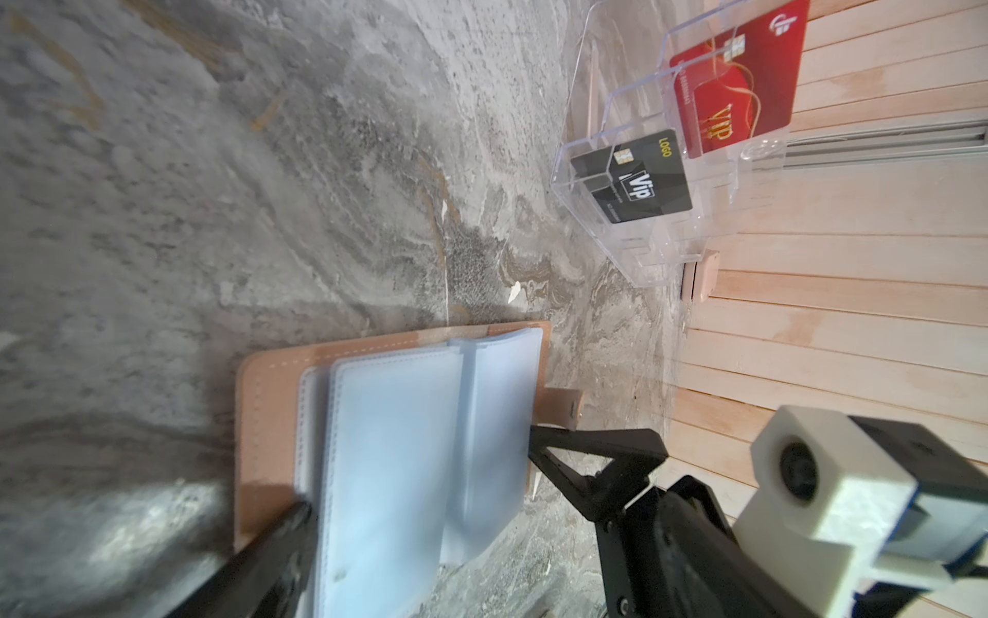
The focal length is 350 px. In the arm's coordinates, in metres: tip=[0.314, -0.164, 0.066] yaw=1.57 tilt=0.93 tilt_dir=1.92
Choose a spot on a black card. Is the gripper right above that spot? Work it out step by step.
Black card: at (650, 189)
Spot straight below the gripper: (399, 461)
Gap right in the picture ≈ 0.175 m
Gap up in the picture ≈ 0.099 m
Picture right, in the arm's axes = (cos(yaw), sin(yaw)) = (cos(1.57), sin(1.57)) = (0.001, 1.000)
Picture up, in the arm's axes = (-sin(yaw), cos(yaw)) = (-1.000, 0.001)
Move = gap right × picture right + gap up × picture up = 0.175 × (0.001, 1.000) + 0.099 × (-1.000, 0.001) = (-0.099, 0.175) m
Target = tip + move = (0.314, -0.164) + (-0.099, 0.175) = (0.215, 0.011) m
Distance to move = √((-0.099)² + 0.175²) = 0.201 m
Lined up (within 0.02 m)? 0.201 ≥ 0.02, so no
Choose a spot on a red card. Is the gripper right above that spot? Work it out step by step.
Red card: at (736, 91)
Spot straight below the gripper: (399, 461)
Gap right in the picture ≈ 0.179 m
Gap up in the picture ≈ 0.143 m
Picture right, in the arm's axes = (cos(yaw), sin(yaw)) = (cos(1.57), sin(1.57)) = (0.001, 1.000)
Picture up, in the arm's axes = (-sin(yaw), cos(yaw)) = (-1.000, 0.001)
Move = gap right × picture right + gap up × picture up = 0.179 × (0.001, 1.000) + 0.143 × (-1.000, 0.001) = (-0.143, 0.179) m
Target = tip + move = (0.314, -0.164) + (-0.143, 0.179) = (0.171, 0.015) m
Distance to move = √((-0.143)² + 0.179²) = 0.229 m
Lined up (within 0.02 m)? 0.229 ≥ 0.02, so no
